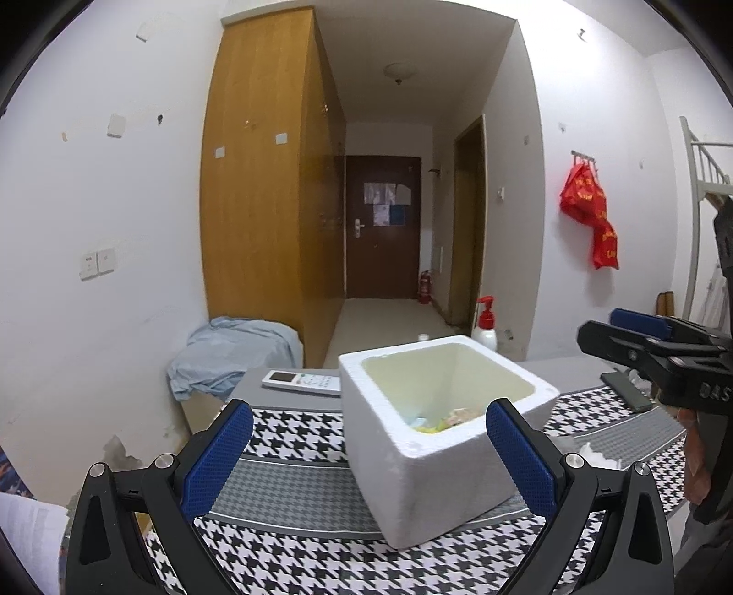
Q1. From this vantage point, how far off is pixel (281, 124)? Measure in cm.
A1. 114.2 centimeters

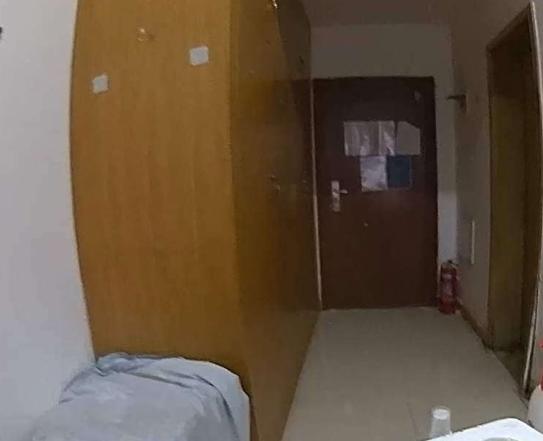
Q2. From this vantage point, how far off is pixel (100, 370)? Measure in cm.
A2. 141.8 centimeters

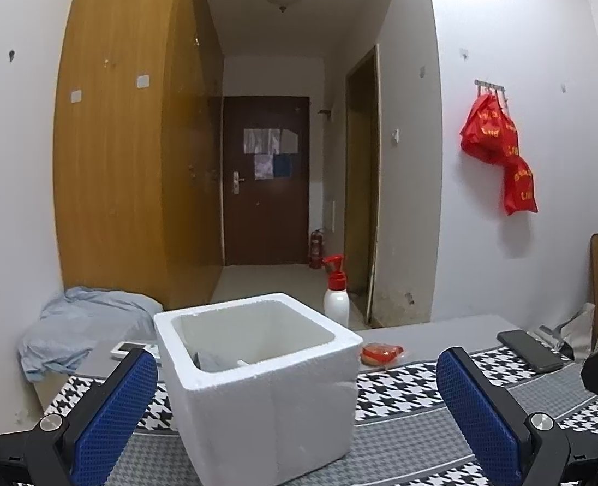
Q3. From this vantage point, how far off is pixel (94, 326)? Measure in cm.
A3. 111.7 centimeters

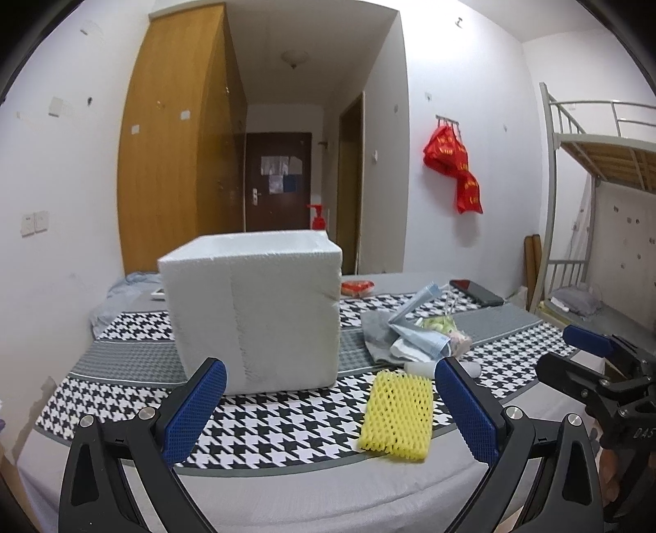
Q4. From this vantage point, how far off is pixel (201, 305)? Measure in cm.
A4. 21.4 centimeters

